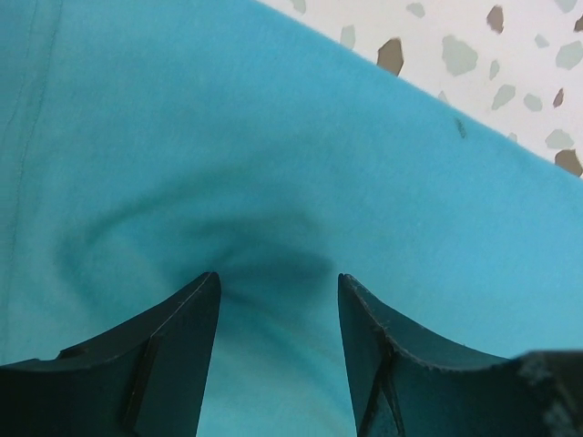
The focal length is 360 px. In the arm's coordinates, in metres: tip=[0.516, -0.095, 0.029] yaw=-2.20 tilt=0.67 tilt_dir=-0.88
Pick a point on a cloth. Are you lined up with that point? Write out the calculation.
Cloth: pixel (187, 138)
Spot straight below the gripper: (274, 271)
Gap right in the picture ≈ -0.035 m
Gap up in the picture ≈ 0.058 m
Picture right, in the arm's axes = (cos(yaw), sin(yaw)) = (cos(-2.20), sin(-2.20)) = (-0.589, -0.808)
Picture up, in the arm's axes = (-sin(yaw), cos(yaw)) = (0.808, -0.589)
Move = gap right × picture right + gap up × picture up = -0.035 × (-0.589, -0.808) + 0.058 × (0.808, -0.589) = (0.067, -0.006) m
Goal = tip + move = (0.516, -0.095) + (0.067, -0.006) = (0.583, -0.101) m
Length of the move = √(0.067² + (-0.006)²) = 0.067 m
Lined up (within 0.02 m)? 0.067 ≥ 0.02, so no
